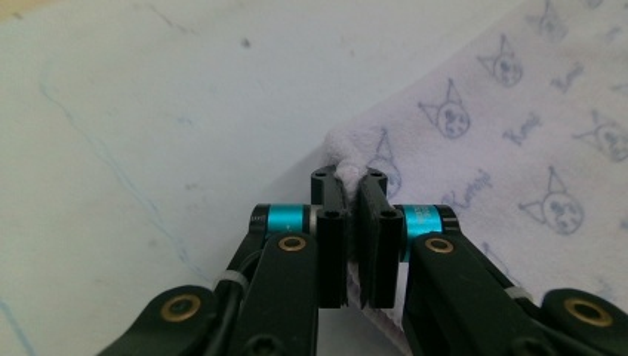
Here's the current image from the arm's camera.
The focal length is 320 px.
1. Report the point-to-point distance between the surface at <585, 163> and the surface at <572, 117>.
2.7 centimetres.
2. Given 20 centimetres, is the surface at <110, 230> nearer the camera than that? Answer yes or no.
Yes.
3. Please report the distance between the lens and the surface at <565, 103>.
16.8 centimetres.
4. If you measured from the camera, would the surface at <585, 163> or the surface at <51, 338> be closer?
The surface at <51, 338>.
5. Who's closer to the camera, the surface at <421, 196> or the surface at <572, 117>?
The surface at <421, 196>.
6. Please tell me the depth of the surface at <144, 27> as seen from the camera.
17.7 centimetres.
